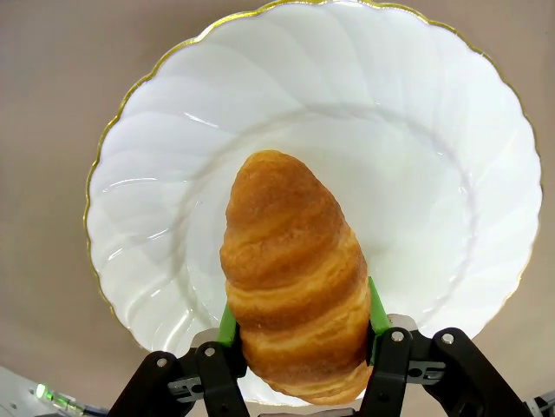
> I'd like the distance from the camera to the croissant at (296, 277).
Approx. 10.2 cm
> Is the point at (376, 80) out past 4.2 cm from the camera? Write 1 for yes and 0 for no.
1
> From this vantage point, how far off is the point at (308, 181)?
Approx. 10.3 cm
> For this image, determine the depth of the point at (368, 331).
Approx. 11.1 cm
